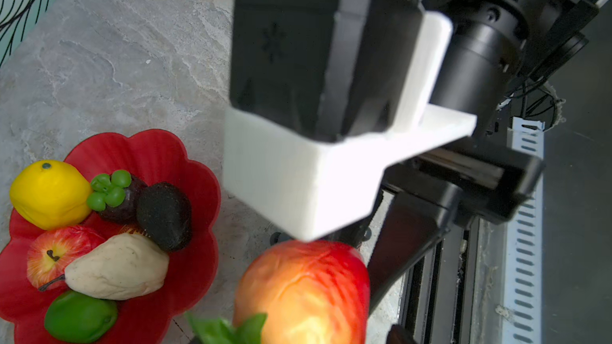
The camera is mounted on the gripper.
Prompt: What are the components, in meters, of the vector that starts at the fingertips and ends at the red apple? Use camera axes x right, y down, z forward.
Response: -0.256, 0.014, 0.181

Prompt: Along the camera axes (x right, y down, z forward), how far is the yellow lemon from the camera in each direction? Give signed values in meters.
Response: -0.262, 0.010, 0.278

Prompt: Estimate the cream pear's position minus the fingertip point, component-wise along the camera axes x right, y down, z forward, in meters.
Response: -0.180, 0.028, 0.172

